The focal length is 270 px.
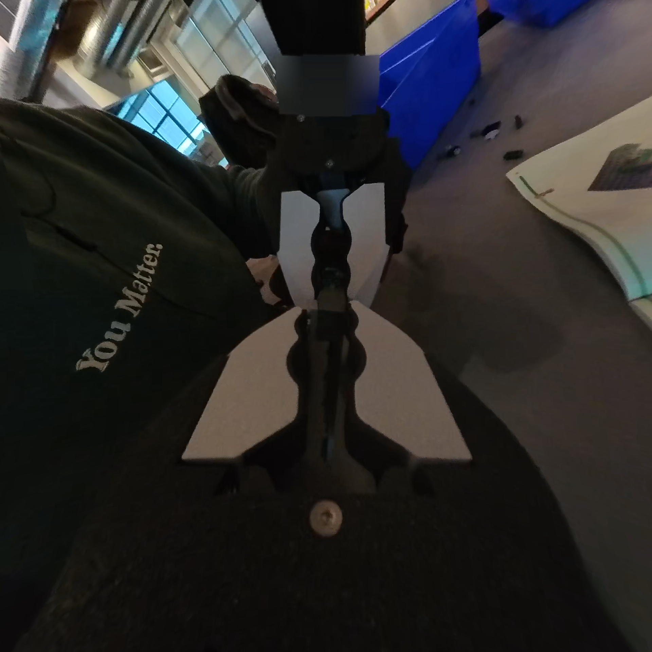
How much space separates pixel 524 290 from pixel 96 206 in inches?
13.64

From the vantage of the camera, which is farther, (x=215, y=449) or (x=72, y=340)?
(x=72, y=340)

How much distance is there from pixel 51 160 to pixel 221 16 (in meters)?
6.728

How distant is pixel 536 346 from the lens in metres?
0.178

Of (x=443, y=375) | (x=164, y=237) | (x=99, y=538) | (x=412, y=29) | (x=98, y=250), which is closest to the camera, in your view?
(x=99, y=538)

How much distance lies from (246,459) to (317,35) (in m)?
0.181

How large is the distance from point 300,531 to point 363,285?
133 millimetres

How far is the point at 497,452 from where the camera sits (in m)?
0.064

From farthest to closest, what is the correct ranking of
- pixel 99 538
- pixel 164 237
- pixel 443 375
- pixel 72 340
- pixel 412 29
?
pixel 412 29 > pixel 164 237 > pixel 72 340 > pixel 443 375 > pixel 99 538

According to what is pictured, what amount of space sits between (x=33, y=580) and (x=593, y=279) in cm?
37.3

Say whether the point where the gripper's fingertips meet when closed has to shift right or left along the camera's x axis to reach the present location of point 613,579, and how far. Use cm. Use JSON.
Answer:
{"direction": "right", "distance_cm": 11.8}

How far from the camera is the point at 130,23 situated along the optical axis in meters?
3.966

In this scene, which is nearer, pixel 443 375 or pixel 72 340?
pixel 443 375

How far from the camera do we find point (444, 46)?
1.211ft

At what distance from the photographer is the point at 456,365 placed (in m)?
0.202

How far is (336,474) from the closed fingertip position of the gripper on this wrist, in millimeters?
139

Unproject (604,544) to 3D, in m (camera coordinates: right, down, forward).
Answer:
(0.121, 0.095, 0.119)

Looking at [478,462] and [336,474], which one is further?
[336,474]

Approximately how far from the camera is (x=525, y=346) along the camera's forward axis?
18.2 centimetres

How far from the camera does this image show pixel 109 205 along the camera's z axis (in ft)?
0.772

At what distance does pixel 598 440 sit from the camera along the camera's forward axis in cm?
13.8

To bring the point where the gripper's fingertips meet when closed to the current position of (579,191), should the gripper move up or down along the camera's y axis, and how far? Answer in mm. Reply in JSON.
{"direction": "up", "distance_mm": 100}

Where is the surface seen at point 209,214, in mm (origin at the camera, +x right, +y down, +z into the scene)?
(-159, -151, 371)

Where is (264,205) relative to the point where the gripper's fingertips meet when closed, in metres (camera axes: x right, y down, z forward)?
(-0.041, -0.071, 0.037)

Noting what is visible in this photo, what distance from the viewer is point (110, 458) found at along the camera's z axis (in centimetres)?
17.2

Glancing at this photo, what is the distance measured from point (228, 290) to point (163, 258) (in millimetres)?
65

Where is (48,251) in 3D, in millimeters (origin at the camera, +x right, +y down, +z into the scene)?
(-188, -51, 185)
